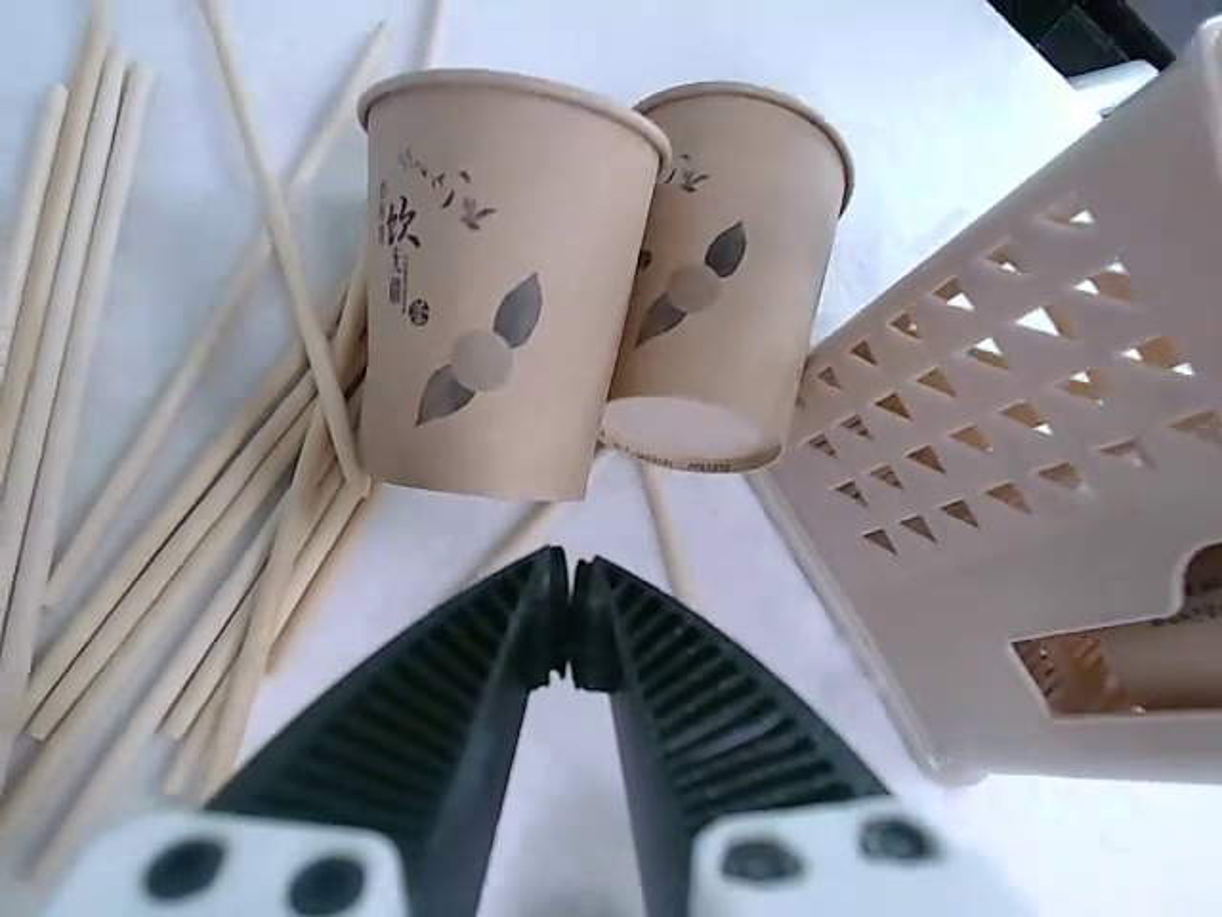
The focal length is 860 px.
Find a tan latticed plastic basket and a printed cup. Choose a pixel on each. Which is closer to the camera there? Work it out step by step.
Tan latticed plastic basket: at (995, 497), depth ≈ 21.2 cm
Printed cup: at (510, 182), depth ≈ 17.0 cm
Comparison: 17.0 < 21.2
Closer to the camera: printed cup
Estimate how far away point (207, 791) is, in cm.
18.9
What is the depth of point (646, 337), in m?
0.209
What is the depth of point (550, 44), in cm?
30.9
